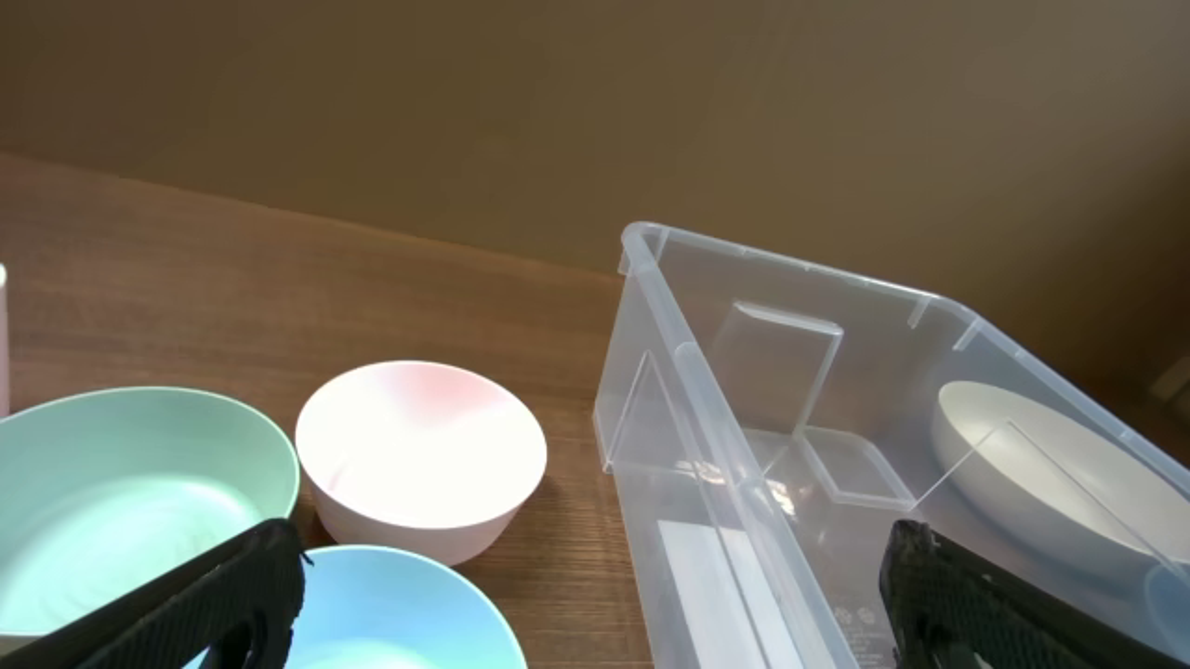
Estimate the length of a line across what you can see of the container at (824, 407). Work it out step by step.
Actual size: about 30.8 cm
Edges: (601, 446), (1153, 446)
Size in the image = 1153 - 601 = 552 px
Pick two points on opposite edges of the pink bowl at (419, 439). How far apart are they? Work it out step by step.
Actual size: about 11.4 cm
Edges: (295, 433), (537, 483)
Size in the image = sqrt((537 - 295)^2 + (483 - 433)^2) = 247 px
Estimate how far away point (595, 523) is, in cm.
34.4
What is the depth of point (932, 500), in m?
0.437
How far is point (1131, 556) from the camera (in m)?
0.318
